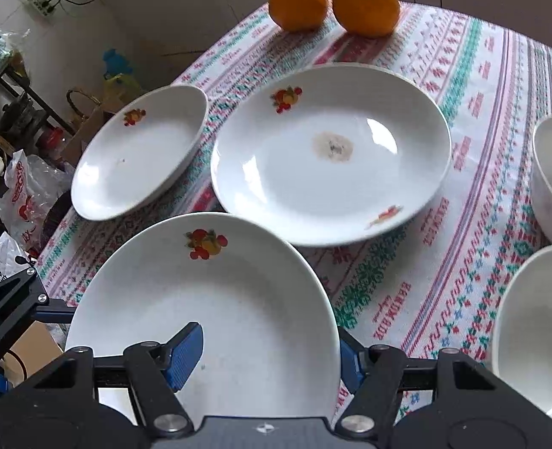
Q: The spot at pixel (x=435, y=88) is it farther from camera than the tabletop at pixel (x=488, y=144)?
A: Yes.
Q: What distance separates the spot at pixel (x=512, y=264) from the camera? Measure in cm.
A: Approximately 17.0 centimeters.
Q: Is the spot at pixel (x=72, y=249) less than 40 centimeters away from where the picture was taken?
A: Yes.
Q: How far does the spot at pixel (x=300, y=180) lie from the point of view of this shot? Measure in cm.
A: Approximately 25.1 centimeters.
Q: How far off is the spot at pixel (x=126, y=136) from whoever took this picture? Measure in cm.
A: Approximately 35.7 centimeters.
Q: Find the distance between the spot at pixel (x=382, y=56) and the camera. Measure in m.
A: Approximately 0.305 meters.
